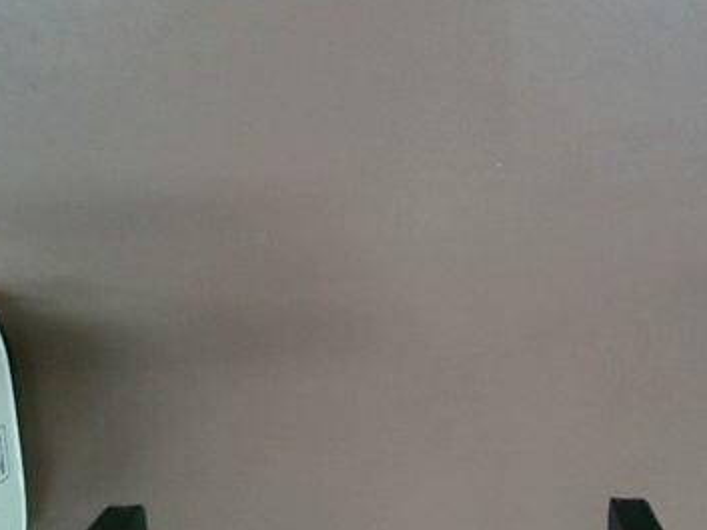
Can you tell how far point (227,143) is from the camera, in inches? Depth: 21.1 in.
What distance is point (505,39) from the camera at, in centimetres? Approximately 50.3 cm.
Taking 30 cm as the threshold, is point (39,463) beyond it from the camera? yep
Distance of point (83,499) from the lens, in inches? It's roughly 24.5 in from the lens.
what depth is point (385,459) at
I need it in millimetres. The camera is 592 mm from point (385,459).
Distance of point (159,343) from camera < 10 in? nope
